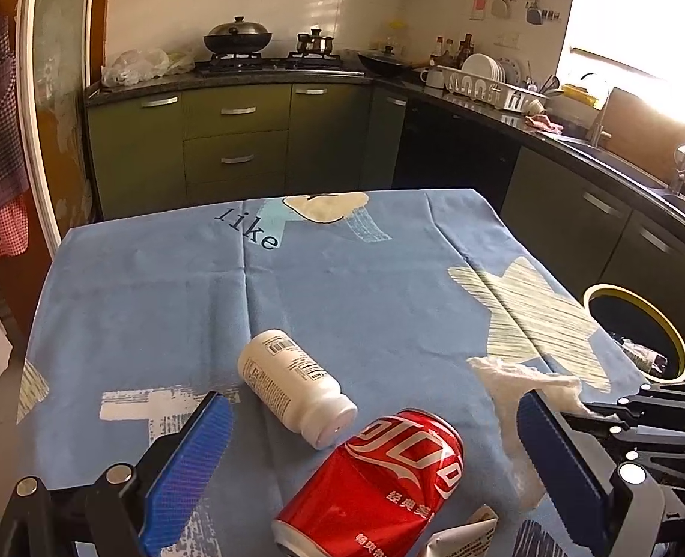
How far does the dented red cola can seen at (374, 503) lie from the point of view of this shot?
The range from the camera to the dented red cola can seen at (374, 503) is 15 centimetres.
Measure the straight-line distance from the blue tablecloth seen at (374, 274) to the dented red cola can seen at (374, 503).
Going straight from the blue tablecloth seen at (374, 274) to the dented red cola can seen at (374, 503) covers 28 centimetres.
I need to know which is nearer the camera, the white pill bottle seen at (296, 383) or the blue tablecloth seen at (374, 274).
From the camera's viewpoint, the closer of the white pill bottle seen at (296, 383) and the blue tablecloth seen at (374, 274) is the white pill bottle.
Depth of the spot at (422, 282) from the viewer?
The spot at (422, 282) appears at a camera distance of 40 centimetres.
